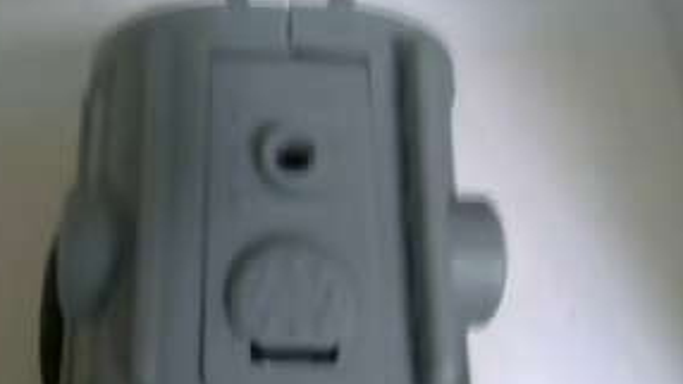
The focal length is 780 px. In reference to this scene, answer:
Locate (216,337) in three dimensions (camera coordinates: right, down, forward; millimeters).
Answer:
(-13, 14, 75)

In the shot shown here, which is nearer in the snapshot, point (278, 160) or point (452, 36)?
point (278, 160)

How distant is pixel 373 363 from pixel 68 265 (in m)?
0.03

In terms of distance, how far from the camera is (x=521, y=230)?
6.07 inches

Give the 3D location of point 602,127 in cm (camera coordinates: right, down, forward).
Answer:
(5.1, -1.3, 16.6)

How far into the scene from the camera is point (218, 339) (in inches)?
2.97

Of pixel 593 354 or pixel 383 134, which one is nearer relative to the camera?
pixel 383 134

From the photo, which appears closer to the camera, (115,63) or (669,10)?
(115,63)

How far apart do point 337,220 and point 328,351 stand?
0.044ft

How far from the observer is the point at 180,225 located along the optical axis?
0.08 m

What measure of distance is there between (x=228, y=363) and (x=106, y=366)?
0.040ft

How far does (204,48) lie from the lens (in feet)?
0.27

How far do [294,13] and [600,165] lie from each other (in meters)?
0.10

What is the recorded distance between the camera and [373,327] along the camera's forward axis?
0.08m

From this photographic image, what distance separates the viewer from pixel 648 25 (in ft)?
0.58

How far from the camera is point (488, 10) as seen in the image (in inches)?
6.69

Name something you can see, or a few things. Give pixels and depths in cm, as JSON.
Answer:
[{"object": "grey plastic robot toy", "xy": [268, 232], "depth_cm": 7.8}]

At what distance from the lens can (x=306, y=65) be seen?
84 millimetres
